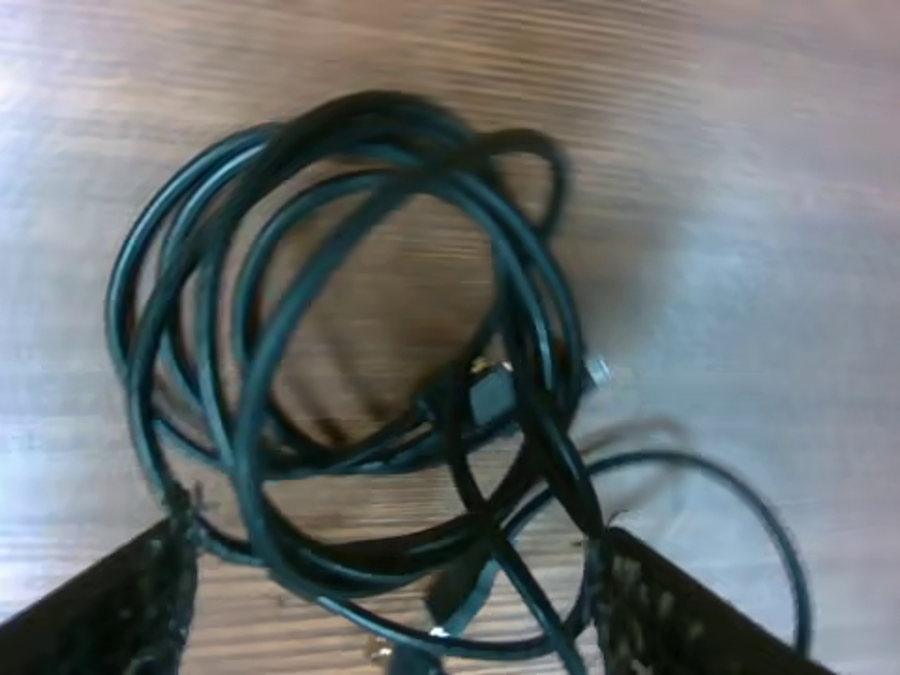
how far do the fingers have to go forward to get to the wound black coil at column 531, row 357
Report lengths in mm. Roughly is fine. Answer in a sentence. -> The axial distance from the jaws to the wound black coil at column 531, row 357 is 112 mm.
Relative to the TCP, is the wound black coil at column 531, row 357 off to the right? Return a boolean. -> true
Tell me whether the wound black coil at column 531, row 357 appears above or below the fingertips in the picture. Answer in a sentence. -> In the picture, the wound black coil at column 531, row 357 is above the fingertips.
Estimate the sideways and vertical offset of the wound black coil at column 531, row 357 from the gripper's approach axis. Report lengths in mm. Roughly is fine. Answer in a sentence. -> The sideways and vertical offset from the gripper's axis to the wound black coil at column 531, row 357 is 44 mm right and 24 mm down.
